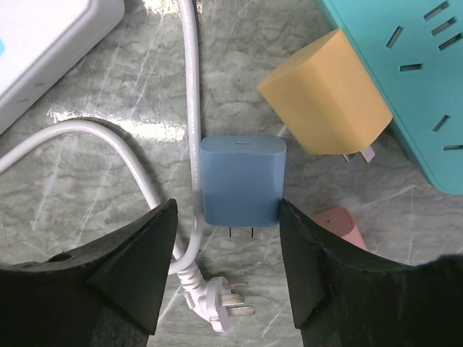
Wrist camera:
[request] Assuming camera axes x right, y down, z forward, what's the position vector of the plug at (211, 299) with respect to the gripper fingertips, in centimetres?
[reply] -1.0, 6.0, 2.5
